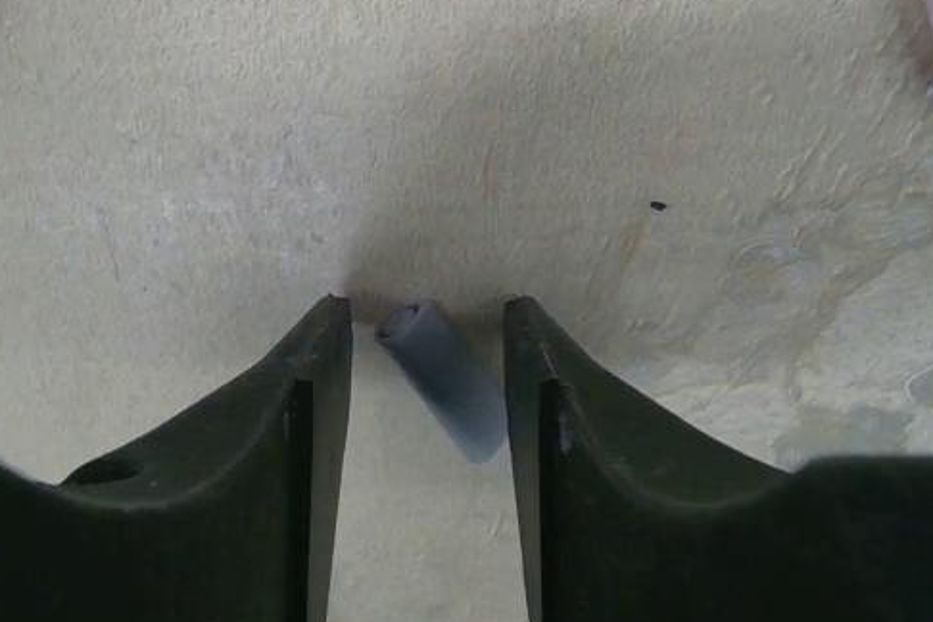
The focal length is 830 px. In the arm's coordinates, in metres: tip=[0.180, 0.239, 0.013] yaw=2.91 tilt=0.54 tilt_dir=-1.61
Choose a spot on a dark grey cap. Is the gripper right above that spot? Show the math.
Dark grey cap: at (444, 381)
Spot straight below the gripper: (428, 312)
Offset right in the picture ≈ 0.003 m
Offset up in the picture ≈ -0.014 m
Picture right, in the arm's axes = (cos(yaw), sin(yaw)) = (cos(2.91), sin(2.91)) = (-0.973, 0.230)
Picture up, in the arm's axes = (-sin(yaw), cos(yaw)) = (-0.230, -0.973)
Move = offset right · picture right + offset up · picture up = 0.003 · (-0.973, 0.230) + (-0.014) · (-0.230, -0.973) = (0.000, 0.014) m
Target = tip + move = (0.180, 0.239) + (0.000, 0.014) = (0.180, 0.253) m
Distance to move = √(0.000² + 0.014²) = 0.014 m
Lined up (within 0.02 m)? 0.014 < 0.02, so yes
